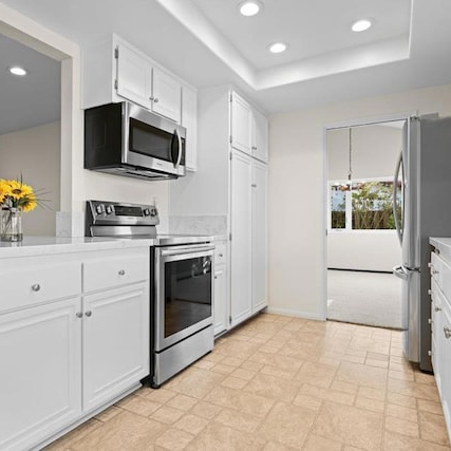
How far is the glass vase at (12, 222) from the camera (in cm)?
194.4
